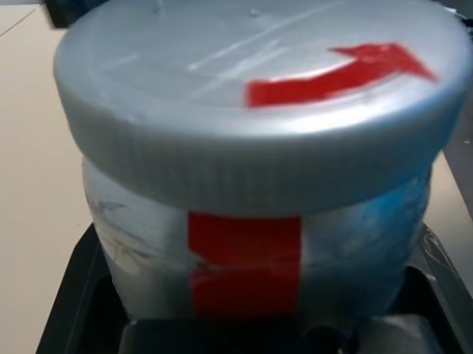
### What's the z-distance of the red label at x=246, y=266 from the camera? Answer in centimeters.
6.2 cm

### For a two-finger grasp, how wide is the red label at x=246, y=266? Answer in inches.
0.6 in

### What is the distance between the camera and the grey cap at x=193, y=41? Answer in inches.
2.5 in

